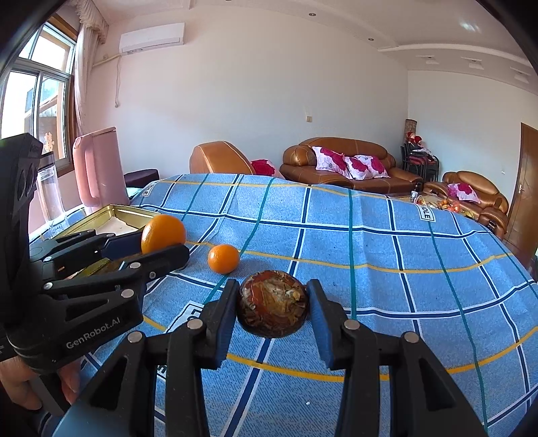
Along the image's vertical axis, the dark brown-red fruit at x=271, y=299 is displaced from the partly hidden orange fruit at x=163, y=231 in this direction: down.
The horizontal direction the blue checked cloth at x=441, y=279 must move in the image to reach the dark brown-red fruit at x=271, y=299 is left.
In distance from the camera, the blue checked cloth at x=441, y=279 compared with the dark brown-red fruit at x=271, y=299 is farther.
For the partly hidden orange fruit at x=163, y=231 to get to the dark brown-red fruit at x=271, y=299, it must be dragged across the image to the right.
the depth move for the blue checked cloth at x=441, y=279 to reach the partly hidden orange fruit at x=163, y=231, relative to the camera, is closer
